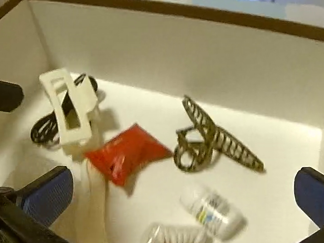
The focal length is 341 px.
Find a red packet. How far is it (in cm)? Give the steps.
Pixel: (128, 153)
Endpoints: (100, 172), (155, 137)
Span in the image = √((155 − 100)² + (172 − 137)²) = 65 px
Physical span ≈ 5.9 cm
Depth = focal length × physical span / span in the image = 341 × 5.9 / 65 = 31.0 cm
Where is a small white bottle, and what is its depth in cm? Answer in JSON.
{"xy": [214, 212], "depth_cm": 24.4}
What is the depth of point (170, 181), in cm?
29.4
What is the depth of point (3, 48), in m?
0.329
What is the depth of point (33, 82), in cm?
38.7
